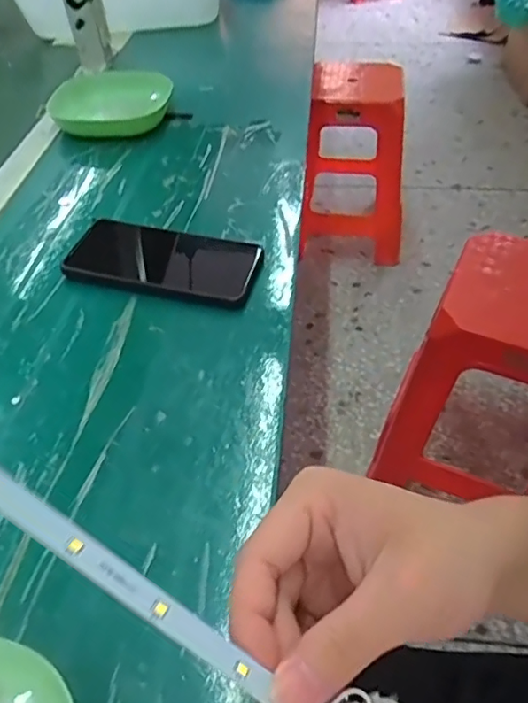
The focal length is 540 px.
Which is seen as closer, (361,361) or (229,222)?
(229,222)

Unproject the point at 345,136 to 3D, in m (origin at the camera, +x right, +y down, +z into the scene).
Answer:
(0.345, -0.913, 2.286)

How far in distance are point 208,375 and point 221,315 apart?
0.067m

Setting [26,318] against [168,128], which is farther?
[168,128]

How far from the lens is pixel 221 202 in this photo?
55.0 centimetres

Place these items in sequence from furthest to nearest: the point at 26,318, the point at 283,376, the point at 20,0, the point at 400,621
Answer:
the point at 20,0 > the point at 26,318 > the point at 283,376 > the point at 400,621

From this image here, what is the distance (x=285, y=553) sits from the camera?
7.86 inches

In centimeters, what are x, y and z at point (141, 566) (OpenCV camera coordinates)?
(-6.9, 12.0, 30.1)

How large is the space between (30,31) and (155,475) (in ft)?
3.108

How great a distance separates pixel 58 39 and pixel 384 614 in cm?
107.4

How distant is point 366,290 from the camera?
5.180 ft

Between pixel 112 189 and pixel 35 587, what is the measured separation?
1.305 ft

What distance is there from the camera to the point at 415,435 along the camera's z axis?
3.136 ft

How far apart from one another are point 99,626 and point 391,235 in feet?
5.165

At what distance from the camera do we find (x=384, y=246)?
5.538ft

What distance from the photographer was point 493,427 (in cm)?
124.2

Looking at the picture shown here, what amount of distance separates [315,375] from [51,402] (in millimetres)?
1039

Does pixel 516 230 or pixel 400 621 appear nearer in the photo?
pixel 400 621

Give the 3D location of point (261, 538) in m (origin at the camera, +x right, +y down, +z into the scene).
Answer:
(-0.001, 0.070, 0.201)

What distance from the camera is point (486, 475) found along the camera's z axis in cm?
118.5

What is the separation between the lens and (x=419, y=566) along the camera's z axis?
191 mm

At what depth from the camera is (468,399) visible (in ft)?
4.398

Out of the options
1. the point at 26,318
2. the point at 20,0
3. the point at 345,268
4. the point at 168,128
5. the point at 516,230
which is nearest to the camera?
the point at 26,318
